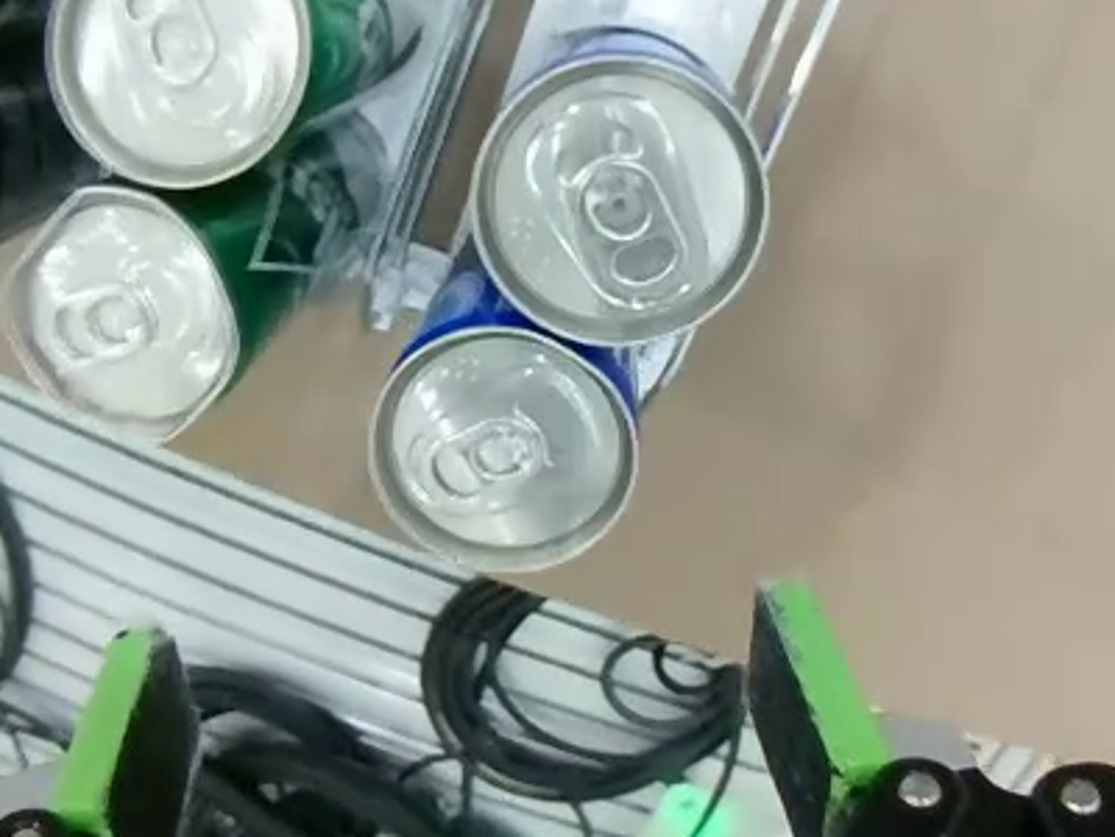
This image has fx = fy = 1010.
**Question:** Which of the blue can near <505, 425> or the green can near <146, 299> would a right-to-left scan of the image pass over second? Answer in JSON.
**Answer:** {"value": "the green can"}

**Question:** After a quarter turn clockwise of the image, which of the green can near <146, 299> or the blue can near <505, 425> lies closer to the left edge? Answer in JSON.
**Answer:** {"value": "the blue can"}

**Question:** Cropping away the upper part of the picture bit by bit, which of the blue can near <505, 425> or the green can near <146, 299> is the last to remain? Answer in JSON.
**Answer:** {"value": "the blue can"}

**Question:** After turning the image a quarter turn counterclockwise, would the green can near <146, 299> sit above or below the blue can near <505, 425>? Answer in JSON.
**Answer:** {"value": "below"}

